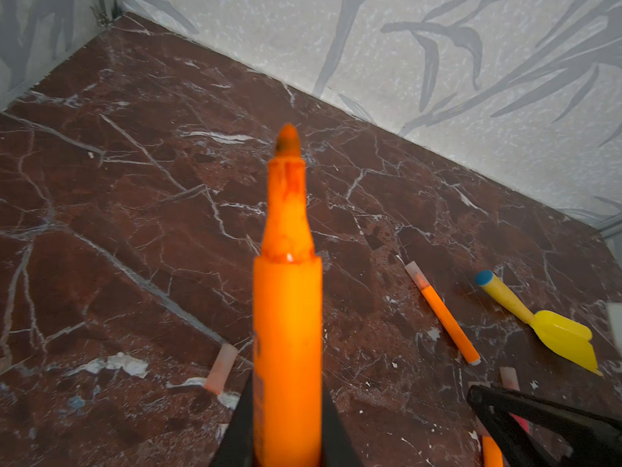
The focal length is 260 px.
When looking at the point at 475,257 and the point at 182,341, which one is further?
the point at 475,257

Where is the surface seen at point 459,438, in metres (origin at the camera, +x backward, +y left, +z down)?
(-0.295, -0.156, 0.203)

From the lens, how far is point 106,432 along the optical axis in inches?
7.05

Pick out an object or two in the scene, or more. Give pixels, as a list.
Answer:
- uncapped orange pen (287, 323)

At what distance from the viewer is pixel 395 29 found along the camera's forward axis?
1.487ft

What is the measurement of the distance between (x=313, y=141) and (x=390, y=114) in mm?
224

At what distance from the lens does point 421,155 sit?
1.817 feet

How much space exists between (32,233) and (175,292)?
134 mm

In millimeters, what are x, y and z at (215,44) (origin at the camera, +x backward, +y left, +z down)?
(-476, 181, -332)

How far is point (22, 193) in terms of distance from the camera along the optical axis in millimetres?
225

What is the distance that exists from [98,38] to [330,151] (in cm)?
37.9

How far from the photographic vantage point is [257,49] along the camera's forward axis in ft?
1.571

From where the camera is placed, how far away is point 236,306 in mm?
261

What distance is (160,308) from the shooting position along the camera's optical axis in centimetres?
23.0

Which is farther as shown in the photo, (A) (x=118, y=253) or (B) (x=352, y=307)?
(B) (x=352, y=307)

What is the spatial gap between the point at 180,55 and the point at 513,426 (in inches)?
22.84

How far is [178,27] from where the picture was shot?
0.454 meters
